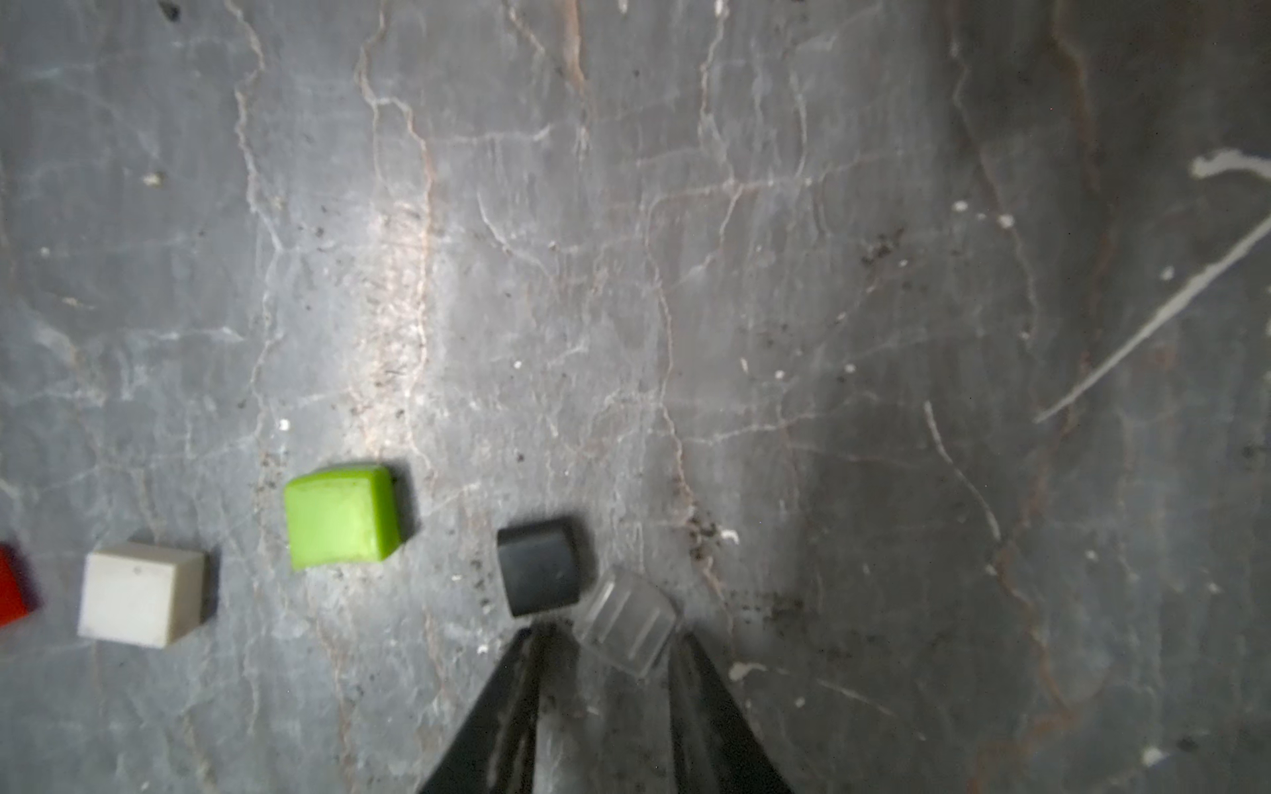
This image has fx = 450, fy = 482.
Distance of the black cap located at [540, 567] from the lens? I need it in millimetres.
90 mm
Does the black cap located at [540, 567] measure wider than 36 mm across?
no
